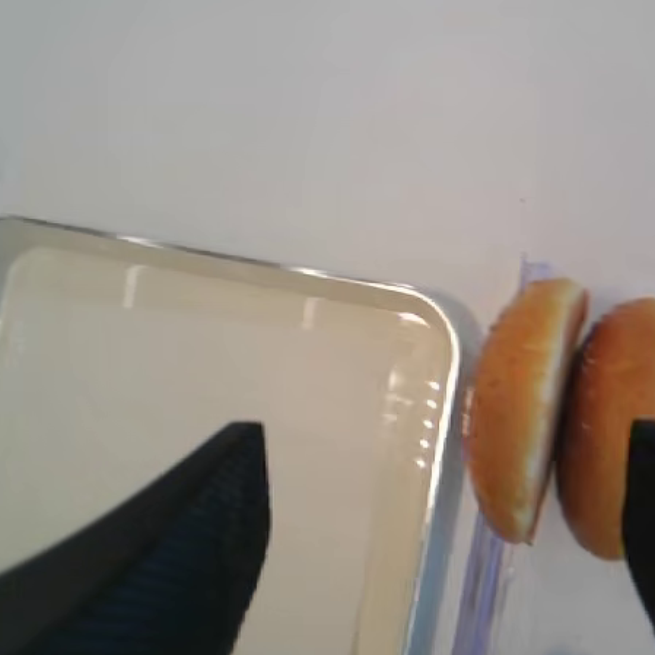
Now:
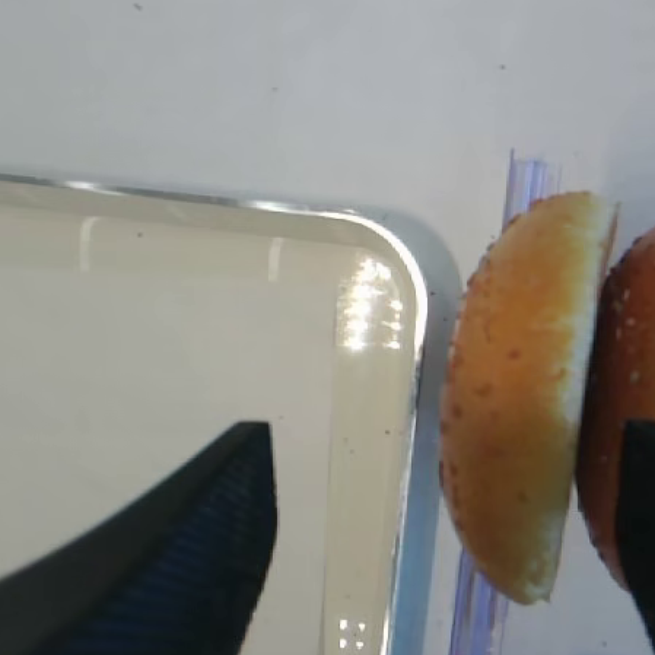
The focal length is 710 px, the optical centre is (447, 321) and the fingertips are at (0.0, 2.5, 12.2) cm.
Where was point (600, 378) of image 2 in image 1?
[572, 396]
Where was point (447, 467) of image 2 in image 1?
[469, 434]
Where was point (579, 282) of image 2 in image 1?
[555, 324]
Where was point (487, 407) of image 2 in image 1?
[495, 392]
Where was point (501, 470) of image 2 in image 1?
[503, 429]
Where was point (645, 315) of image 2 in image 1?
[599, 356]
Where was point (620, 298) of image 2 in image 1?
[586, 347]
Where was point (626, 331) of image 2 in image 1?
[588, 367]
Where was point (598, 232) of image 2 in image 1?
[569, 299]
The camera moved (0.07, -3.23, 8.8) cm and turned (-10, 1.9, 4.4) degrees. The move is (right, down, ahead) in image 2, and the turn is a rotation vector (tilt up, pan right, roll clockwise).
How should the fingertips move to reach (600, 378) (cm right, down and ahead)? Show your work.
In image 1: (572, 396)
Lens distortion: small
With the camera's turn undone = (572, 396) rotated by (10, -1.9, -4.4) degrees = (548, 263)
Parallax in y = 263 - 378 = -115 px
Pixels from centre = 263 - 321 = -58 px
Depth = (focal length * move down - pixels from centre * move ahead) / parallax = (710 * (-3.23) - (-58) * 8.8) / (-115) = (-2293.3 - (-510.4)) / (-115) = -1782.9 / (-115) = 15.5 cm
Right of the camera = (x - centre x) * depth / focal length = (600 - 447) * 15.5 / 710 = 3.3 cm
Down from the camera = (y - centre y) * depth / focal length = (378 - 321) * 15.5 / 710 = 1.2 cm
From the fingertips = (right, down, depth) - fingertips = (3.3, 1.2, 15.5) - (0.0, 2.5, 12.2) = (3.3, -1.3, 3.3) cm
Would the fingertips close on that exact spot? no
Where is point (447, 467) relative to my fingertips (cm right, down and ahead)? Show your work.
In image 1: (469, 434)
Lens distortion: small
With the camera's turn undone = (469, 434) rotated by (10, -1.9, -4.4) degrees = (449, 308)
Parallax in y = 308 - 467 = -159 px
Pixels from centre = 308 - 321 = -13 px
Depth = (focal length * move down - pixels from centre * move ahead) / parallax = (710 * (-3.23) - (-13) * 8.8) / (-159) = (-2293.3 - (-114.4)) / (-159) = -2178.9 / (-159) = 13.7 cm
Right of the camera = (x - centre x) * depth / focal length = (447 - 447) * 13.7 / 710 = 0.0 cm
Down from the camera = (y - centre y) * depth / focal length = (467 - 321) * 13.7 / 710 = 2.8 cm
From the fingertips = (right, down, depth) - fingertips = (0.0, 2.8, 13.7) - (0.0, 2.5, 12.2) = (0.0, 0.3, 1.5) cm
Would the fingertips close on that exact spot? maybe
